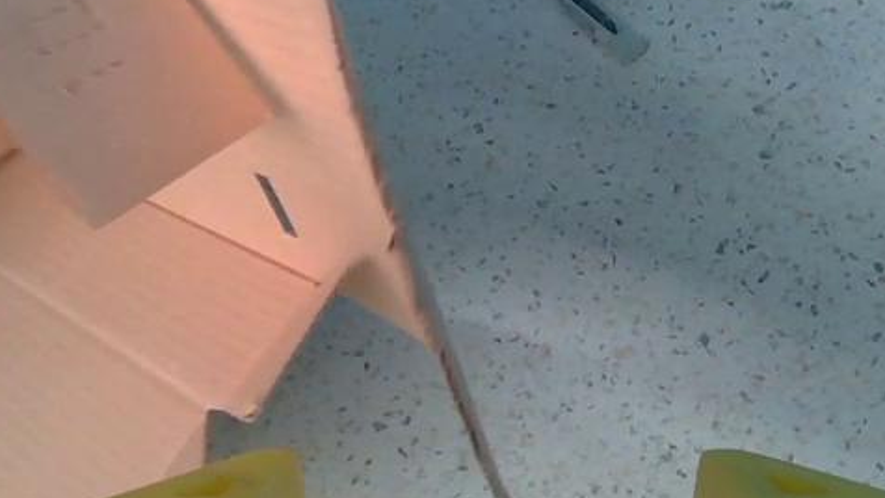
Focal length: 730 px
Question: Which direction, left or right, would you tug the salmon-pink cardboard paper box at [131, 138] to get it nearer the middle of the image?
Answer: Right

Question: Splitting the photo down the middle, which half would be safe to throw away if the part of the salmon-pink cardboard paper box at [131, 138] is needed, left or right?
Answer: Right

